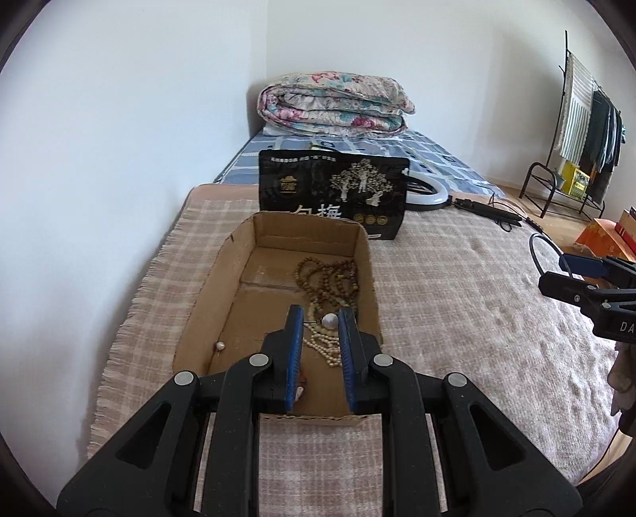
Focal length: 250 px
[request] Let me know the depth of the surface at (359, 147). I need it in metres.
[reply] The camera is 0.941 m from the surface at (359, 147).
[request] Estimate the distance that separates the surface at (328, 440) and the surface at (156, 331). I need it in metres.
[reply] ~0.238 m
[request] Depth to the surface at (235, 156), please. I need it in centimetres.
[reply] Depth: 84.5 cm.
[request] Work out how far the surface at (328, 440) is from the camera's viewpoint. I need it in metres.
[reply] I'd estimate 0.180 m.
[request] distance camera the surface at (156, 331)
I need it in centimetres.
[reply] I'd estimate 24.8 cm.
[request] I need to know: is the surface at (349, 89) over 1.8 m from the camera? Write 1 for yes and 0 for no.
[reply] 0
